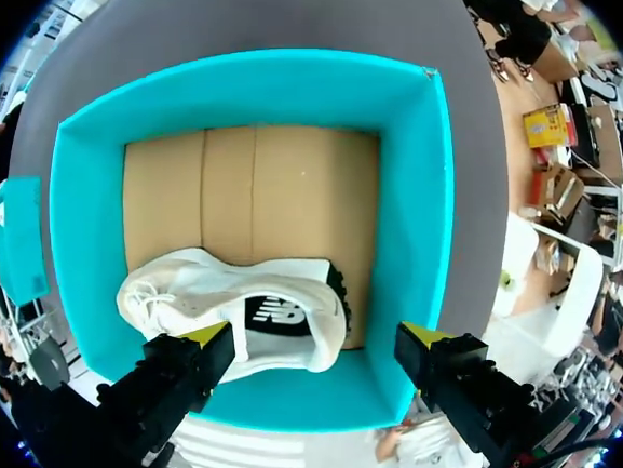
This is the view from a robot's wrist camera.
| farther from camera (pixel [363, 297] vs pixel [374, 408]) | Pixel [363, 297]. |
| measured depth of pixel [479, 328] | 11.5in. |
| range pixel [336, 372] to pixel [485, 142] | 15.1in. |
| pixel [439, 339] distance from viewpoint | 3.0in. |
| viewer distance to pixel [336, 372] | 9.1in. |
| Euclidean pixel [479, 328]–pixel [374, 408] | 10.3in. |
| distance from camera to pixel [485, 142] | 9.9in. |
